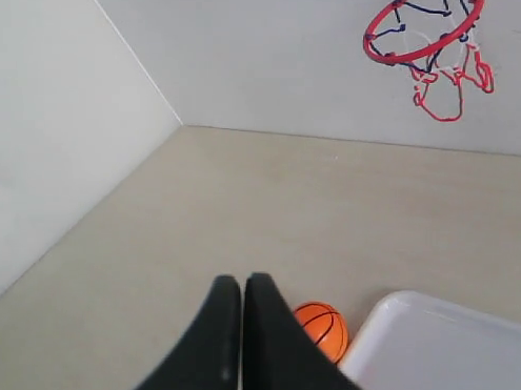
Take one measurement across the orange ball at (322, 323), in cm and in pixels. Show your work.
Actual size ≈ 5.8 cm
Opposite edges: (308, 303), (344, 352)
Size in pixels = √((344 - 308)² + (352 - 303)²) = 61 px
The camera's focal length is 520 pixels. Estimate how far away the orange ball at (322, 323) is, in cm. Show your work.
Depth = focal length · actual size / size in pixels = 520 · 5.8 / 61 = 49.4 cm
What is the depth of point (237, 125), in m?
0.998
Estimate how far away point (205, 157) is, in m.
0.999
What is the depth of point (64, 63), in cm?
99.8
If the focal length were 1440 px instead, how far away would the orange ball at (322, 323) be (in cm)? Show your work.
Depth = focal length · actual size / size in pixels = 1440 · 5.8 / 61 = 136.9 cm
